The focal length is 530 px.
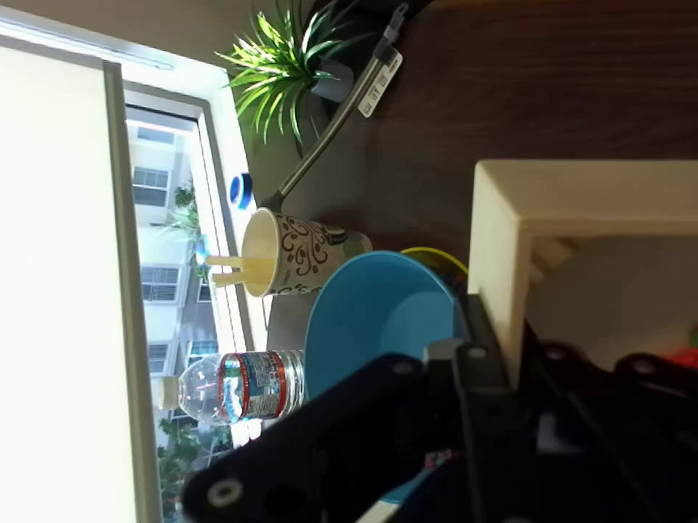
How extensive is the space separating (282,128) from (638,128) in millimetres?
1375

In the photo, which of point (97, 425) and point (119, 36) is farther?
point (119, 36)

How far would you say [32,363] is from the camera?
119.6 cm

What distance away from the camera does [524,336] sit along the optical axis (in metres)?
0.135

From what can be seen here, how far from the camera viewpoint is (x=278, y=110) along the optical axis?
5.472ft

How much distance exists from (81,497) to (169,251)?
112.3cm

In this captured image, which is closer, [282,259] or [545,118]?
[545,118]

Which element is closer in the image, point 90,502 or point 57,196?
point 90,502

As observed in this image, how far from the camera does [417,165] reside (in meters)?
0.541

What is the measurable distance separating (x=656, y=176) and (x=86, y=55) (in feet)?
6.181

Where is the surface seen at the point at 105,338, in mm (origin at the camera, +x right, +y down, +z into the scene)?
(-563, 179, 1293)

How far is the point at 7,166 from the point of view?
4.616ft

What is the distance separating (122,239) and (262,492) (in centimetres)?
147.4

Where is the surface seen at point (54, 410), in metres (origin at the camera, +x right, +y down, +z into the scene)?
(-0.611, 0.312, 1.168)

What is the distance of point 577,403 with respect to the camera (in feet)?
0.320

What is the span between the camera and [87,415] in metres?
1.191

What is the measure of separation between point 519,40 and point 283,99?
4.244 ft

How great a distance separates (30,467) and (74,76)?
43.92 inches

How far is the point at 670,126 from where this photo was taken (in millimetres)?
317

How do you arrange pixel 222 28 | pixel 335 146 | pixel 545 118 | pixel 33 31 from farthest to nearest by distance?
pixel 222 28 > pixel 33 31 > pixel 335 146 > pixel 545 118

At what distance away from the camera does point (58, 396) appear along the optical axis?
118.4 centimetres

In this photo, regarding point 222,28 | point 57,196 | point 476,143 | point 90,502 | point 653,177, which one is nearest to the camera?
point 653,177

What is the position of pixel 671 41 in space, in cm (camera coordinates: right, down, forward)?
(20.2, -13.8, 32.0)
